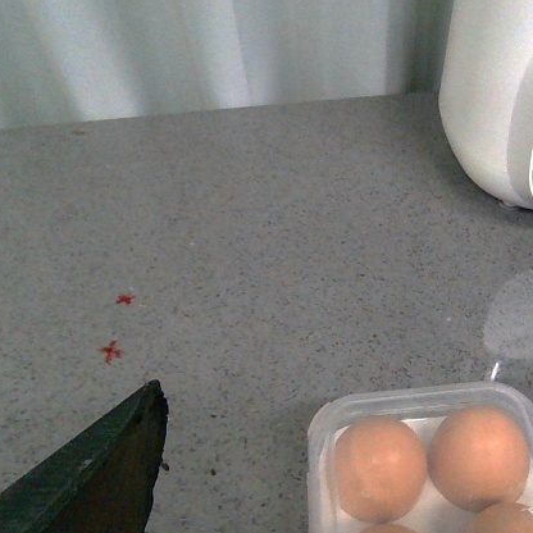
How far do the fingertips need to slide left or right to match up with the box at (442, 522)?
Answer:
Right by 3.8 centimetres
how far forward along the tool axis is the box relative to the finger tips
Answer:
5.7 centimetres
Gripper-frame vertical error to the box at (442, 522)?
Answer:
Down by 11.7 centimetres
